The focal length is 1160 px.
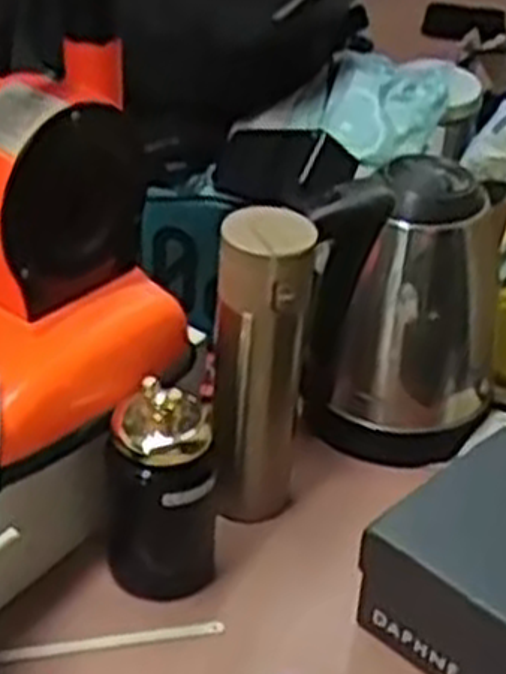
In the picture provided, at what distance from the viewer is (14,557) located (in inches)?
31.43

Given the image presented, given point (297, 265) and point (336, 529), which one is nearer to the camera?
point (297, 265)

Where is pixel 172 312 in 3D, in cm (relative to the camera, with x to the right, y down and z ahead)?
(-5.6, -1.6, 81.7)

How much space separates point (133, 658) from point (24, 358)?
216 mm

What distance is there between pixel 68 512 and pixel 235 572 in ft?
0.424

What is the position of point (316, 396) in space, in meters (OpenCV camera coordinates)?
(0.051, 0.048, 0.933)

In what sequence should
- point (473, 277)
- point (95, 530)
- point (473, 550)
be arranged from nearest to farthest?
point (473, 550) < point (95, 530) < point (473, 277)

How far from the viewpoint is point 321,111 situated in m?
1.029

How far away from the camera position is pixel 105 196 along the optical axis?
770 millimetres

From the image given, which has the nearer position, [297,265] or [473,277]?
[297,265]

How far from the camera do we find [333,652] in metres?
0.783

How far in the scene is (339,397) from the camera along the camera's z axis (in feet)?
3.051

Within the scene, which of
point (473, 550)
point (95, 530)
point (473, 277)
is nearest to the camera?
point (473, 550)

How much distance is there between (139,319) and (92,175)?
0.102 metres

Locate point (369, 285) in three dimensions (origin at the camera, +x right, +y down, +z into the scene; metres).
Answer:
(0.088, -0.038, 0.894)

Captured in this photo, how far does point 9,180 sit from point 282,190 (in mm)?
294

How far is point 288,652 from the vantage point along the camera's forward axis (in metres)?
0.776

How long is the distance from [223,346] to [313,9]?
36.0 cm

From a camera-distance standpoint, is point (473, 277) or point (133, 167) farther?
point (473, 277)

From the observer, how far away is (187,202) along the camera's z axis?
38.70 inches

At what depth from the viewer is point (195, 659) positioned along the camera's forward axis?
2.536 feet

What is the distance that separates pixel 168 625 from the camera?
797 millimetres

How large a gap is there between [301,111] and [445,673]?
508 mm
